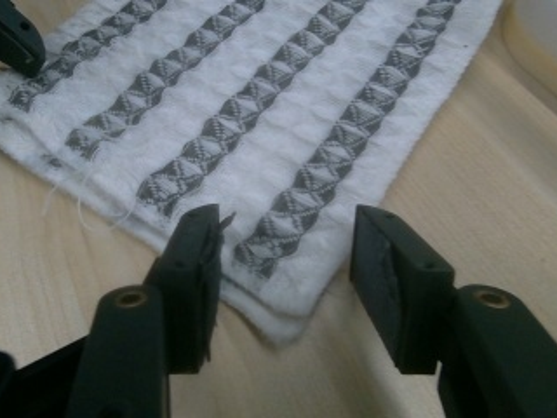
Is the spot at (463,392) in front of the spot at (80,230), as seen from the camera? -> yes
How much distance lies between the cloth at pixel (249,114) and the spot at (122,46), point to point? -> The spot at (122,46) lies at a distance from the cloth at pixel (249,114) of about 62 millimeters.
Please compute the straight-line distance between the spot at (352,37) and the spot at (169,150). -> The spot at (169,150) lies at a distance from the spot at (352,37) of about 86 millimeters.
